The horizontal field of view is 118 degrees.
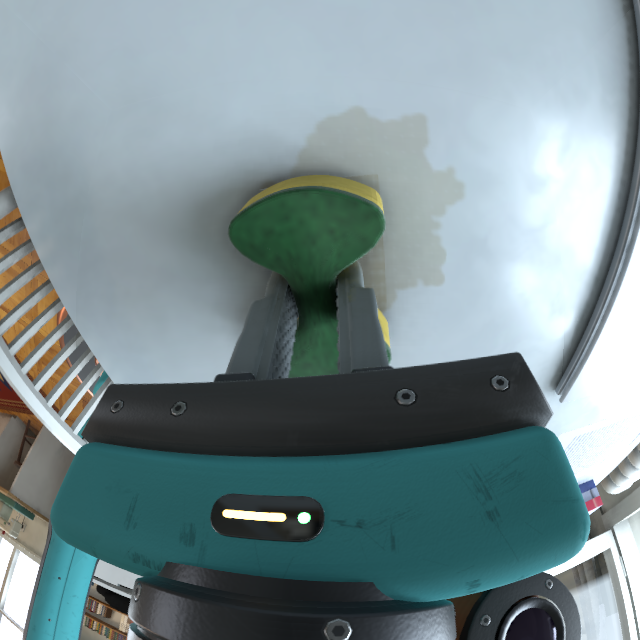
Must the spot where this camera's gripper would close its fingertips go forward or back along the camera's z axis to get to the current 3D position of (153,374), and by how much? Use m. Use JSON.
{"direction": "forward", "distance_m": 0.061}

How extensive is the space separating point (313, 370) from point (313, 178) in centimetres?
9.2

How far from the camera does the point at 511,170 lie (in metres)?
0.121

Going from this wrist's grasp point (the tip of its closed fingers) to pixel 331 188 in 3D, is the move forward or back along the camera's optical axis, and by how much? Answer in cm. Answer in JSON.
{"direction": "back", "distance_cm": 4.5}

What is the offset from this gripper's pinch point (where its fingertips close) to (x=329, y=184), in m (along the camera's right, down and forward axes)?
(0.005, -0.032, -0.040)

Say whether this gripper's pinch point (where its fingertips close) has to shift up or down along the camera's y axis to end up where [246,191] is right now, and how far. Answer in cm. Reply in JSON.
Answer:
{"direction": "up", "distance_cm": 4.1}

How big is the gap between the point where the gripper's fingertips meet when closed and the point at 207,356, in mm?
98

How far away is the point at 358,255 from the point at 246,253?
0.044 meters

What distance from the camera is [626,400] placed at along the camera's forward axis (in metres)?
0.240

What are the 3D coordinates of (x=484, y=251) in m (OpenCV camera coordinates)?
(0.088, -0.037, 0.148)

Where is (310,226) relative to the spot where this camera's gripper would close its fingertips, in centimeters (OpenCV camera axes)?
(-0.3, -1.5, -4.0)

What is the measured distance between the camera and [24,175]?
0.381 ft

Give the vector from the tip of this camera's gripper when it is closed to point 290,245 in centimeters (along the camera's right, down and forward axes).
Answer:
(-1.0, -0.9, -3.5)

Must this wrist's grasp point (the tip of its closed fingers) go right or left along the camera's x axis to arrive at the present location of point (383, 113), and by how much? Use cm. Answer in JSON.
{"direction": "right", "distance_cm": 2.8}

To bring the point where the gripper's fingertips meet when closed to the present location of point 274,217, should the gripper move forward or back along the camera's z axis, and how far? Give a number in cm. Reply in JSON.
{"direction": "back", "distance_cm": 4.1}

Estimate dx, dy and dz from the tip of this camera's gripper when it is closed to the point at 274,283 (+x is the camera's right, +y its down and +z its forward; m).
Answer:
(-0.019, 0.004, -0.018)

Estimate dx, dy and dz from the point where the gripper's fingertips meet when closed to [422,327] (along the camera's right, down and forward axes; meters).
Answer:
(0.062, 0.024, 0.028)

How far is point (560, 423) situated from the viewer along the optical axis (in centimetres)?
25.3

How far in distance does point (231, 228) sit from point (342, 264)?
0.046 meters

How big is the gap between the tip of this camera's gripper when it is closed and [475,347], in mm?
117
